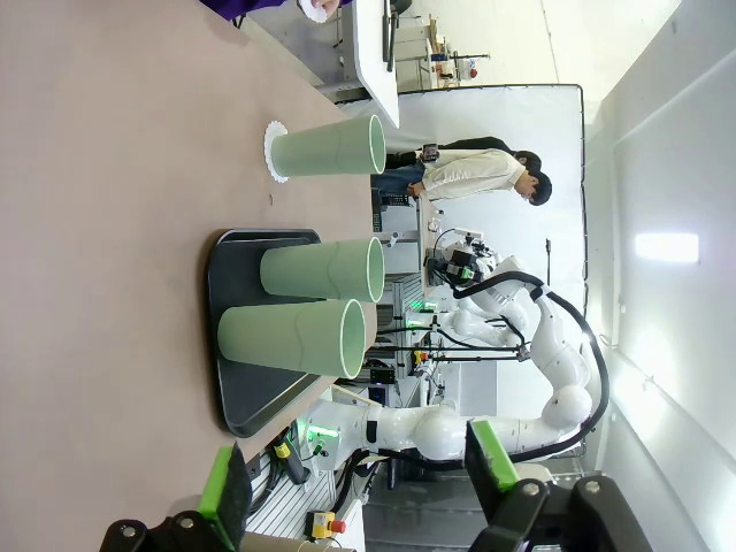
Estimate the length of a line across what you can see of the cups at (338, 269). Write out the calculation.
True size ≈ 16.8 cm
Edge pixels: (260, 269), (384, 269)
Apparent size = 384 - 260 = 124 px
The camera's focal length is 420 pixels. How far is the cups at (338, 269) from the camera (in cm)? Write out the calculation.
Depth = focal length · true size / apparent size = 420 · 16.8 / 124 = 56.9 cm
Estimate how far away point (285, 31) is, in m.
2.089
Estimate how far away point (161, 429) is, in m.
0.370
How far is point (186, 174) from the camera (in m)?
0.416
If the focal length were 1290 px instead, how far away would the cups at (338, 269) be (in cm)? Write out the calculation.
Depth = focal length · true size / apparent size = 1290 · 16.8 / 124 = 174.8 cm
